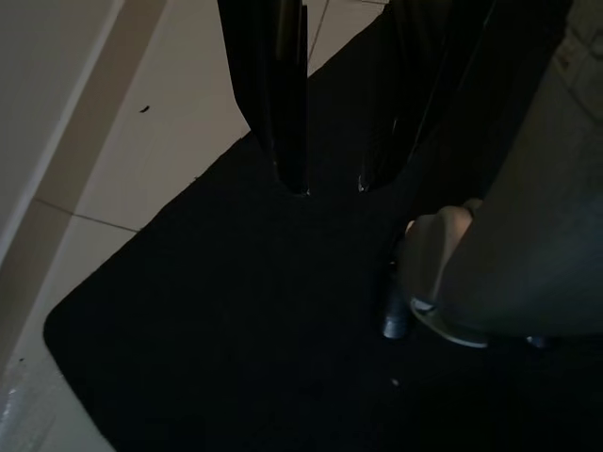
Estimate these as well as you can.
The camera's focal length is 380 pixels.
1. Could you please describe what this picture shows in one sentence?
In a dimly lit scene, two dark gripper fingers point down over a black mat on a light tiled floor, with part of a person's trouser leg and footwear at the right.
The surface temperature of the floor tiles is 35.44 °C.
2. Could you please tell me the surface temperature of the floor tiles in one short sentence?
The surface temperature of the floor tiles is 35.44 °C.
3. The black mat at (236, 310) to pixel (234, 168), how far?
22.4cm
4. Does pixel (68, 266) lie beyond 25cm of the camera? (Y/N)
Y
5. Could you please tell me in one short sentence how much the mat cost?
I'm sorry, but the photo can't tell me the mat's price.
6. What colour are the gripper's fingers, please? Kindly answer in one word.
Black
